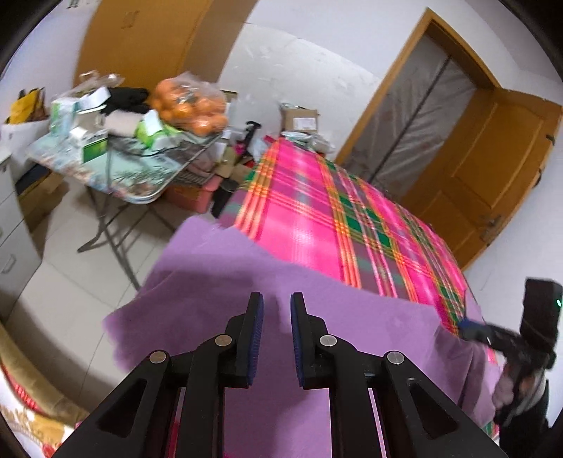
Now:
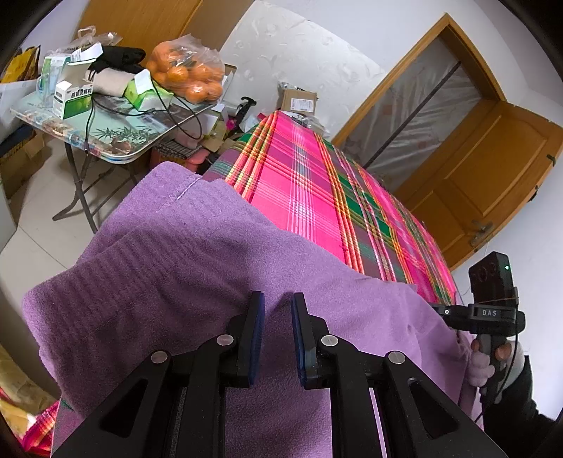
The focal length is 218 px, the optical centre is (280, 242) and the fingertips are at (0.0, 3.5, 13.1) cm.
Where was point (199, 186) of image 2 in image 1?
[216, 234]
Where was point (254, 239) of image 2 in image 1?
[259, 269]
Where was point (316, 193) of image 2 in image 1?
[316, 218]
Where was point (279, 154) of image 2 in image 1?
[281, 186]
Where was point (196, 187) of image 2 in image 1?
[214, 235]
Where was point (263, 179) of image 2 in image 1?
[268, 214]
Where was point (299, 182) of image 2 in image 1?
[300, 211]
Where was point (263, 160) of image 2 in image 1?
[267, 195]
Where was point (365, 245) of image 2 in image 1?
[363, 259]
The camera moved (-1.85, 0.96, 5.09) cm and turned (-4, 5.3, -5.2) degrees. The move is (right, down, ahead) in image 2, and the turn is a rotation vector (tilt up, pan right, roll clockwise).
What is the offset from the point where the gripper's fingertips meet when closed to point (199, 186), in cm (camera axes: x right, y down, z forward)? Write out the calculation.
Same point in image 1: (216, 234)
Lens distortion: too large to triangulate
Depth by eye ≈ 12.5 cm
Right of the camera ≈ -5.0 cm
Down from the camera ≈ -3.4 cm
From the fingertips = (right, down, depth) - fingertips = (-5.0, -3.4, 12.5) - (0.0, 3.5, 13.1) = (-5.0, -6.9, -0.6) cm
Between the fingers? no
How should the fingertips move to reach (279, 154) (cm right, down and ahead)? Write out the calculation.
Same point in image 1: (281, 186)
Lens distortion: too large to triangulate
Depth by eye ≈ 29.6 cm
Right of the camera ≈ -0.2 cm
Down from the camera ≈ -12.7 cm
From the fingertips = (right, down, depth) - fingertips = (-0.2, -12.7, 29.6) - (0.0, 3.5, 13.1) = (-0.2, -16.2, 16.5) cm
Between the fingers? no
